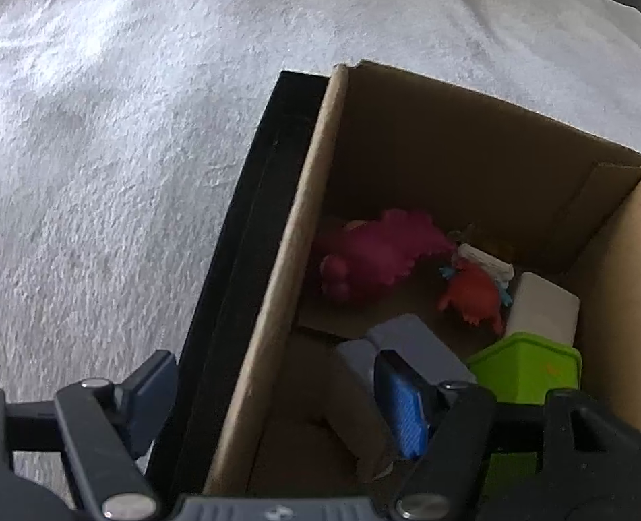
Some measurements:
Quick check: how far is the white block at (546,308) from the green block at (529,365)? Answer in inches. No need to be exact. About 2 in, straight-line.
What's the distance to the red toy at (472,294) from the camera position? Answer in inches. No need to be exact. 9 in or so.
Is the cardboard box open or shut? Open
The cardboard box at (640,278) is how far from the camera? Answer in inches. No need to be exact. Roughly 7 in from the viewpoint.
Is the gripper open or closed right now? The gripper is open.
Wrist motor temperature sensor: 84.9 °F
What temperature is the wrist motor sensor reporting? 84.9 °F
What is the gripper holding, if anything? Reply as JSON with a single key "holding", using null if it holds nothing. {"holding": null}
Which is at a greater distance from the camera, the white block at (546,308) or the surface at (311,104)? It's the surface at (311,104).
